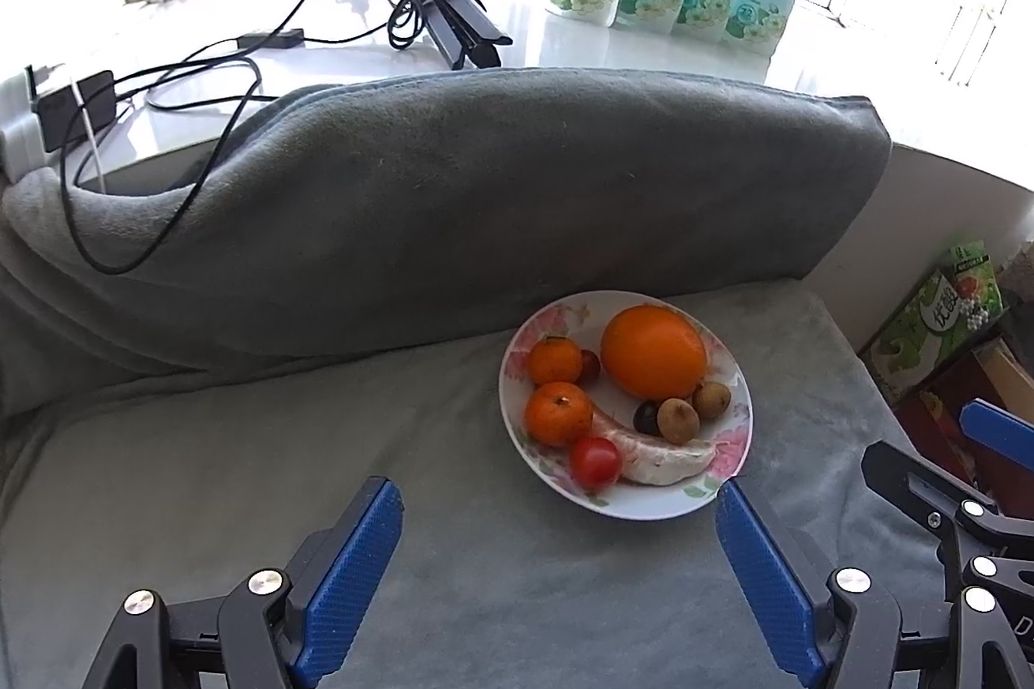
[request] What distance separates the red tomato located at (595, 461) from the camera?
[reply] 10.9 in
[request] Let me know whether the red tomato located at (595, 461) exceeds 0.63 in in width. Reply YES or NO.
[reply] YES
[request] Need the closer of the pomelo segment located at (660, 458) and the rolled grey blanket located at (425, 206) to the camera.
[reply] the rolled grey blanket
